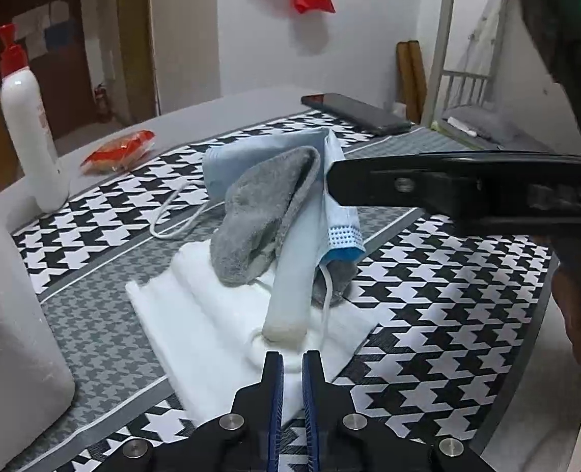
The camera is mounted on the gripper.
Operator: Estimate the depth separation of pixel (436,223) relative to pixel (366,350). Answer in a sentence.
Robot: It's 87 mm farther away.
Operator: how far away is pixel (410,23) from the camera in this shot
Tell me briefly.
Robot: Roughly 1761 mm.
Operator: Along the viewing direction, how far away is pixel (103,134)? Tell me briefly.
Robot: Roughly 2588 mm.
